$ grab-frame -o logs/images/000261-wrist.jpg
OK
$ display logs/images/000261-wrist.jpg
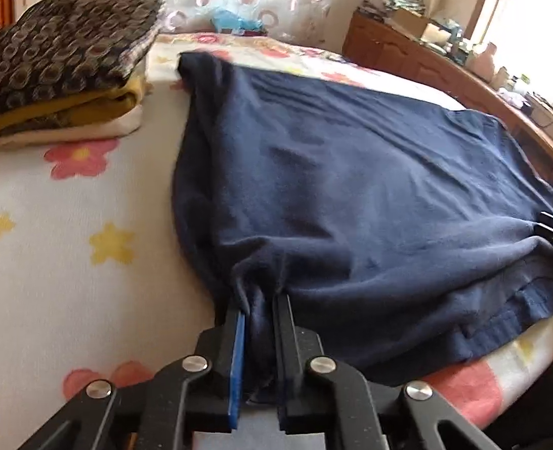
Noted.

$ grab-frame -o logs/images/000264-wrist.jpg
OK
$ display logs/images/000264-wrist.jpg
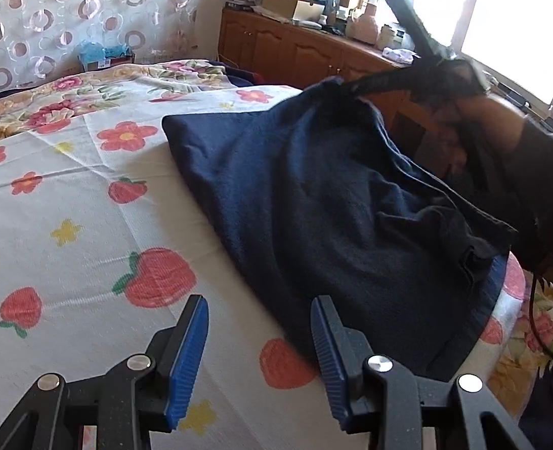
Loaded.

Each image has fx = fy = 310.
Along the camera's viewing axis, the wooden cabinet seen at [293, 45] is 58.7in out.
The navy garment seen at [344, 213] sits 9.5in from the camera.
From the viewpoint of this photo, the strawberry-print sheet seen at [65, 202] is 8.2in away.
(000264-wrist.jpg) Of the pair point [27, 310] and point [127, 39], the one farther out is point [127, 39].
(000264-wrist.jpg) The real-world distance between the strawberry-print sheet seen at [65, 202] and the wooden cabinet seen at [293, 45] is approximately 63.6in.
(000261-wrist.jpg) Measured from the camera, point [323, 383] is 2.8in away.
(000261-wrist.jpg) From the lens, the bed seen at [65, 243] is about 5.0in away.
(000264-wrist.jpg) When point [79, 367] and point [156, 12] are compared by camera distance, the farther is point [156, 12].
